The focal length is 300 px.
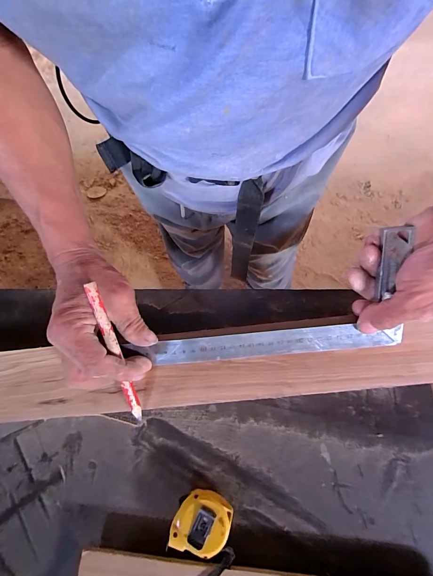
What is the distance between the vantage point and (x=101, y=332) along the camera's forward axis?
278 mm

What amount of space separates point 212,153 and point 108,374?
0.221m

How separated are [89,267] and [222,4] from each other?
227 mm

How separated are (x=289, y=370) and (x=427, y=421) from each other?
19.4cm

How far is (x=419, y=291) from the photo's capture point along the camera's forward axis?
9.70 inches

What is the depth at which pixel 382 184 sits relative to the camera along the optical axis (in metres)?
1.493

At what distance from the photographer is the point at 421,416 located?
359 millimetres

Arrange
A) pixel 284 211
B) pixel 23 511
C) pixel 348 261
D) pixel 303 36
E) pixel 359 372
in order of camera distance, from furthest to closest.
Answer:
pixel 348 261 → pixel 284 211 → pixel 23 511 → pixel 359 372 → pixel 303 36

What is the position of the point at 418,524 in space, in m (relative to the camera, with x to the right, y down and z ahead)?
(0.218, 0.255, 0.324)

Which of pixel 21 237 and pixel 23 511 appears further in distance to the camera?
pixel 21 237

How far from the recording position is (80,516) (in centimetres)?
34.9

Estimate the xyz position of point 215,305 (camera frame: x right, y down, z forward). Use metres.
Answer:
(-0.002, 0.025, 0.430)

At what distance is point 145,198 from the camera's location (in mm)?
535

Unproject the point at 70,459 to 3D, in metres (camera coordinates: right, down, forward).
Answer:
(-0.180, 0.211, 0.370)

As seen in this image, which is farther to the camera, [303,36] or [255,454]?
[255,454]

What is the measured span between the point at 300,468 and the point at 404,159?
5.625ft

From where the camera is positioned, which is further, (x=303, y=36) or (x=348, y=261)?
(x=348, y=261)

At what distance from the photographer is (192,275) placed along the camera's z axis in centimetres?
99.1

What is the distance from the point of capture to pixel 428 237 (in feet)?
0.830

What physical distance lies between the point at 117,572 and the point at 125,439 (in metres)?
0.123

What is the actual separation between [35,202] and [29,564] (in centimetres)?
40.0

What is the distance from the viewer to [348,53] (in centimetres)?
18.8

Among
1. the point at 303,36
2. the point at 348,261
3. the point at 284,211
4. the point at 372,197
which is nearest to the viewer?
the point at 303,36
